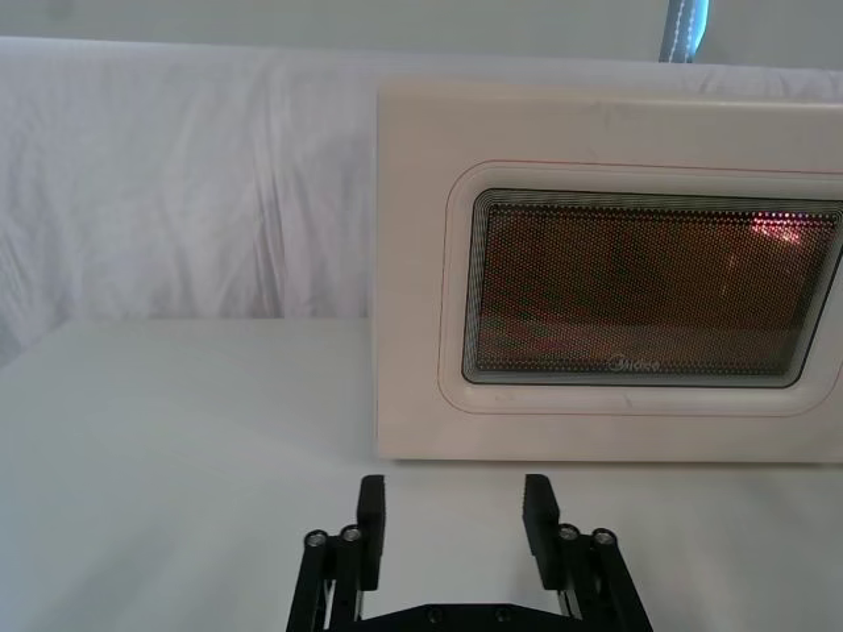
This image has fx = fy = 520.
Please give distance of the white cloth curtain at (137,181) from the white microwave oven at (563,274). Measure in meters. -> 0.531 metres.
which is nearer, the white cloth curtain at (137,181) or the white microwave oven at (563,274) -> The white microwave oven.
